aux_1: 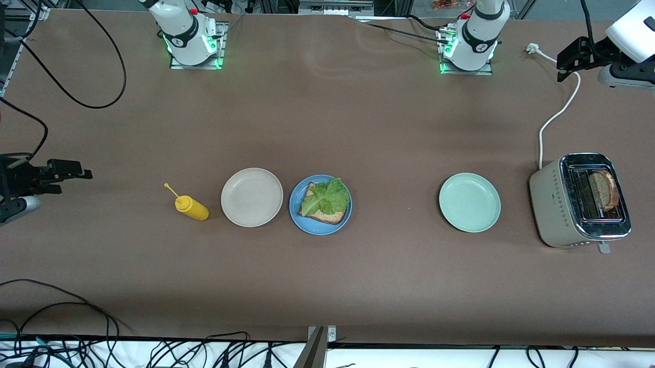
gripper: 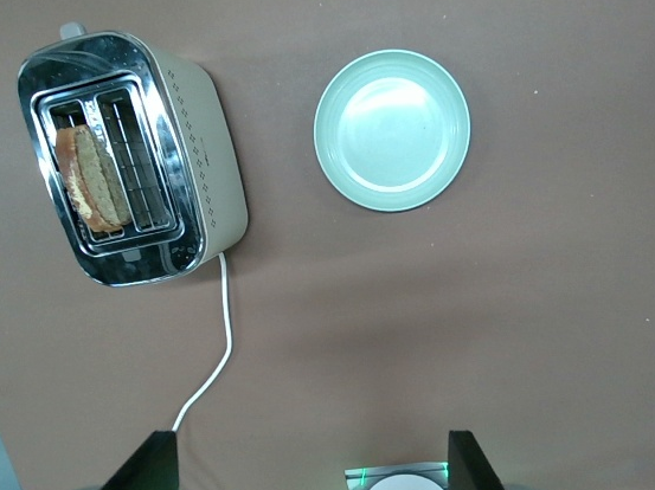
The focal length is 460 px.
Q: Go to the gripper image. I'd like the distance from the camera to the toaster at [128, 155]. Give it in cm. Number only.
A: 47.0
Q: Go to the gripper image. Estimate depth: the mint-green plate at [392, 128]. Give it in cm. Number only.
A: 59.6
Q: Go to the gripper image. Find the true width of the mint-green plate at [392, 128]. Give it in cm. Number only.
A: 20.0
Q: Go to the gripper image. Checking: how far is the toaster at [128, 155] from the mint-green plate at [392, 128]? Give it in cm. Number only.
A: 31.9
